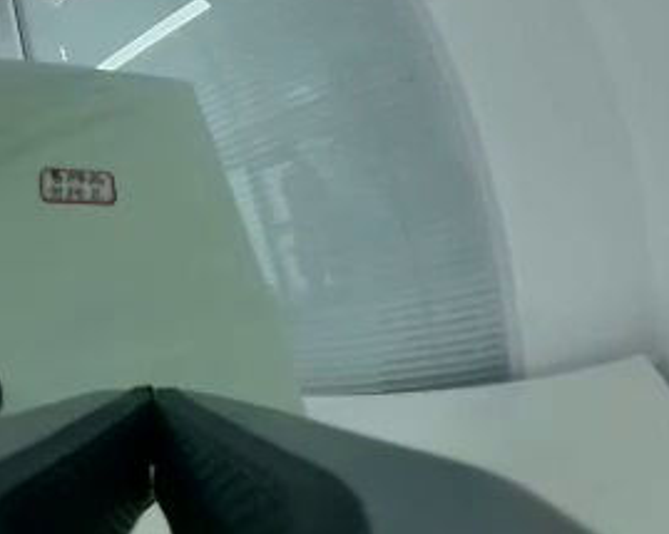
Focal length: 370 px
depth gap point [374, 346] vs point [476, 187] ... 11.5 cm.
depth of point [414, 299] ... 81.5 cm.
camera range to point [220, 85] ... 75.7 cm.
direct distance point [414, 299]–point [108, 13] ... 104.7 cm.
